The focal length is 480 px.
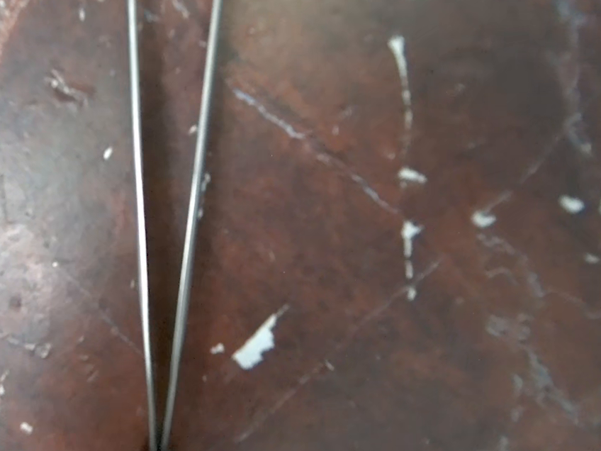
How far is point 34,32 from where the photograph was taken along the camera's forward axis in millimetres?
71

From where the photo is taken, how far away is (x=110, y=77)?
0.076 metres

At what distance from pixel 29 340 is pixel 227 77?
0.060m

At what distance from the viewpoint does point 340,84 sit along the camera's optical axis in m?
0.086

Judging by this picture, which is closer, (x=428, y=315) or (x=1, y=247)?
(x=1, y=247)

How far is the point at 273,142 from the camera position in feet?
0.280

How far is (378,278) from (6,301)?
2.75 inches

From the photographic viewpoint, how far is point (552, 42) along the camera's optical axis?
0.092 metres

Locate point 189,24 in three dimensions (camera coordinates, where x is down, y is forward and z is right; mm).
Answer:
(-31, 77, -18)

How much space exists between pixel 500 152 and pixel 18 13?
0.278ft

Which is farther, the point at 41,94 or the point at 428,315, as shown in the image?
the point at 428,315

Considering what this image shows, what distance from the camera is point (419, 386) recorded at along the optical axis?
104mm

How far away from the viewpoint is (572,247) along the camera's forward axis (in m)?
0.103

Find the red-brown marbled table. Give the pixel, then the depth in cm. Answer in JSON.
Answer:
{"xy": [518, 145], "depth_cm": 9.6}

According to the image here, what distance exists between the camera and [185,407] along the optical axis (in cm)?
9.4

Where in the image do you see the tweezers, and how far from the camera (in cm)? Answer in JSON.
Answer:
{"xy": [157, 439], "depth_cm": 9.4}

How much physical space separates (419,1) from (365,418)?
0.071 metres

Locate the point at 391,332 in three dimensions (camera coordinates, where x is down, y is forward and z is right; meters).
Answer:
(0.018, 0.100, 0.015)
